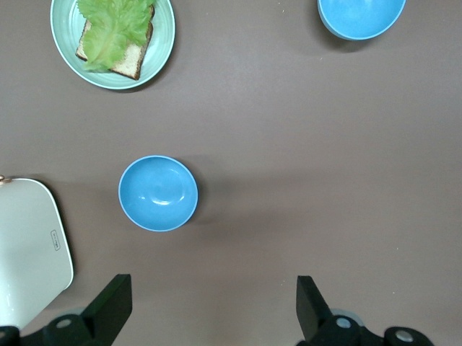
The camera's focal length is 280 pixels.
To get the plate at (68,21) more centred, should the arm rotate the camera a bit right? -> no
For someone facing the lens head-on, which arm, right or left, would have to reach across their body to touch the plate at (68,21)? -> left
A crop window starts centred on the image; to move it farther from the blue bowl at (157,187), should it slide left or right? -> right
